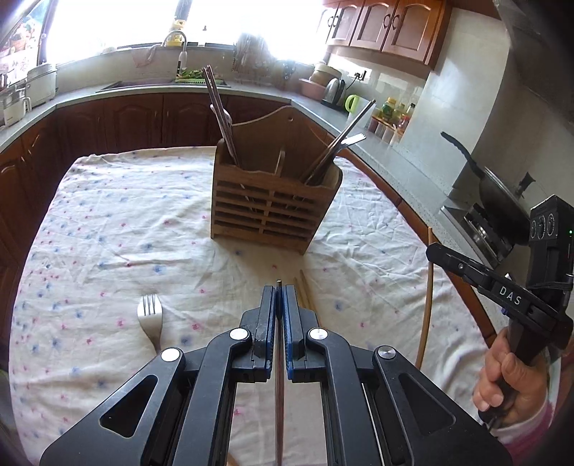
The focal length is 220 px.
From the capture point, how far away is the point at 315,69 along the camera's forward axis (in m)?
1.284

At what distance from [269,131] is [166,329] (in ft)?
0.864

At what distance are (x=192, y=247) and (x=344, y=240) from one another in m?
0.249

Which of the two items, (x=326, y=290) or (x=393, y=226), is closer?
(x=326, y=290)

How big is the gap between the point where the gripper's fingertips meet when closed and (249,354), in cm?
5.8

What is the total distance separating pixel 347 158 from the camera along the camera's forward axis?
0.748 meters

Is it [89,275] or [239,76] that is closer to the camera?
[89,275]

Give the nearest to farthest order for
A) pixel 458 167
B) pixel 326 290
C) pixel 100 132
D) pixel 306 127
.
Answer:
pixel 306 127, pixel 326 290, pixel 458 167, pixel 100 132

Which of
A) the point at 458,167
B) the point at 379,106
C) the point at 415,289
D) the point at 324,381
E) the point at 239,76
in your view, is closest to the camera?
the point at 324,381

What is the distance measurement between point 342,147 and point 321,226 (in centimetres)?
15.8

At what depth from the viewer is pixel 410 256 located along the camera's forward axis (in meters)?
0.397

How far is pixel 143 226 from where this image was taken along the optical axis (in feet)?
0.932

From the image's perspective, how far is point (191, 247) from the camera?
0.931 ft

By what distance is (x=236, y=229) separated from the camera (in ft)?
0.971

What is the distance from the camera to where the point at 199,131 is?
3.605 feet

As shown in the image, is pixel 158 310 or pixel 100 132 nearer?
pixel 158 310

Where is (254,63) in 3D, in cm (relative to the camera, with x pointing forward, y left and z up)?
(116.6, 14.7, 116.0)

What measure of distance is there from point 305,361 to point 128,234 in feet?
0.979

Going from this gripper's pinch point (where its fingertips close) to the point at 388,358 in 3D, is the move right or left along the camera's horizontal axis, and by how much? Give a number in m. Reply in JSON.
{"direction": "right", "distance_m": 0.039}

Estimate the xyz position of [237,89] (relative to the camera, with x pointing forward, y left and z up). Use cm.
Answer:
(101.4, 21.1, 79.8)

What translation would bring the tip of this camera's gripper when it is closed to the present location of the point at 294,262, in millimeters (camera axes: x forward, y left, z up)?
(182, -26, -4)

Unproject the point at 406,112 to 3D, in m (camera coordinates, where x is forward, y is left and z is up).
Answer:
(0.927, -0.719, 0.678)

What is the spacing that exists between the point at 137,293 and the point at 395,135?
1.125 m

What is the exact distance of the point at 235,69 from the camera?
1.179 metres

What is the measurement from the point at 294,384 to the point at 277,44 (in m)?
2.070

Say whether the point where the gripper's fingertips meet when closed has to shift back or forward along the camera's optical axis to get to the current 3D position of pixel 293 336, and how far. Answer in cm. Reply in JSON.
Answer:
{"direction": "back", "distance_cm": 5.3}

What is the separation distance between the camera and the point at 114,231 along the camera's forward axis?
0.855 ft
